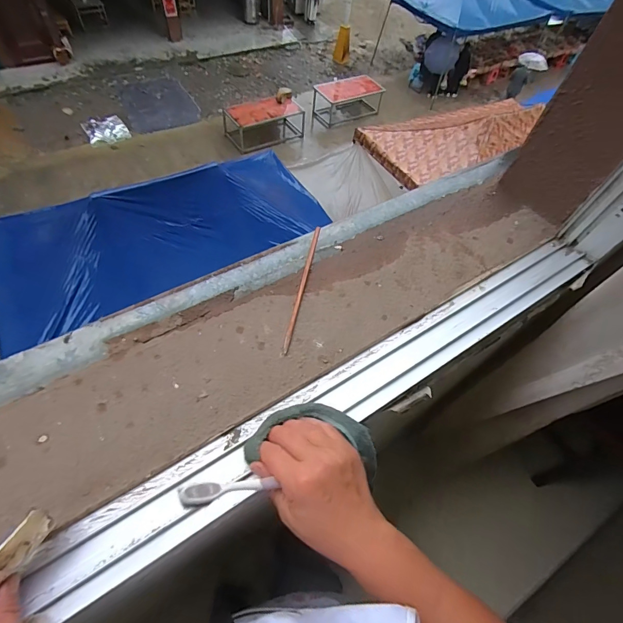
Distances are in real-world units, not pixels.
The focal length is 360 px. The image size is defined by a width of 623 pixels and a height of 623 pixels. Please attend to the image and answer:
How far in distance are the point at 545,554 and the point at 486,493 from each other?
0.225 meters

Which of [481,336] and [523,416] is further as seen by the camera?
[523,416]

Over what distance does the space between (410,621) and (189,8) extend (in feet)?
2.362

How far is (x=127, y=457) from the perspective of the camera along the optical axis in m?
0.369

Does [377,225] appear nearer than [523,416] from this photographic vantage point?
Yes

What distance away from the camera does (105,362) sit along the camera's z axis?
42.6 cm

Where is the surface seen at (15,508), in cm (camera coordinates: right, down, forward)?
(-27.5, 18.3, 34.2)

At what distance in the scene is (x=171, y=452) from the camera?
0.372 meters

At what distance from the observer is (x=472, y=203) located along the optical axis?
63.3cm

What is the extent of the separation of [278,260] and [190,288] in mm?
128

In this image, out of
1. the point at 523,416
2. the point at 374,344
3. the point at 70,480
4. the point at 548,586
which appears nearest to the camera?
the point at 70,480

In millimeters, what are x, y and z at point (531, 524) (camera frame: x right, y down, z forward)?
(735, 710, 1232)

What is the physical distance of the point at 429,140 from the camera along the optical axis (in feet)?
2.001

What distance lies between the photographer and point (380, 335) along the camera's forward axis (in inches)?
18.25

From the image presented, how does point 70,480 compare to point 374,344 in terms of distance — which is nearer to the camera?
point 70,480

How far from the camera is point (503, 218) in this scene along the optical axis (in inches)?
24.29

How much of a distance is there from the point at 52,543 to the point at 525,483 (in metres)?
1.388

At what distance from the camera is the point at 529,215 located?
618mm

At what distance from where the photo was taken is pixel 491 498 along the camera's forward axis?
129.9 centimetres

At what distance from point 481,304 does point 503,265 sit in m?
0.097

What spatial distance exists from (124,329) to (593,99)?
697 mm

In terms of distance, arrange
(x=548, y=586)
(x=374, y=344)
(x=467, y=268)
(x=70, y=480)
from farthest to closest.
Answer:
(x=548, y=586), (x=467, y=268), (x=374, y=344), (x=70, y=480)

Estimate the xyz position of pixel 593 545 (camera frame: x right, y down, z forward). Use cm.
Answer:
(85.2, 70.8, 111.6)
